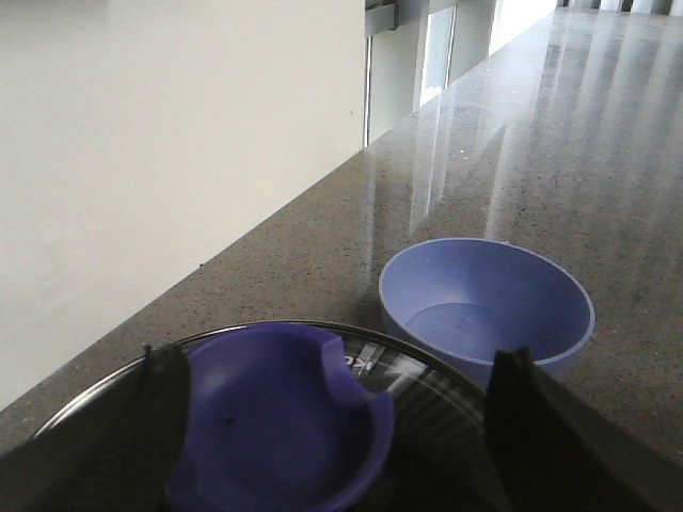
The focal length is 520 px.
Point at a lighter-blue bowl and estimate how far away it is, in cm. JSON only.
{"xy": [463, 299], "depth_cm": 44.3}
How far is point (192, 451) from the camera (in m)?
0.133
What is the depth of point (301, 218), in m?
0.583
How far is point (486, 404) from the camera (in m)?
0.106
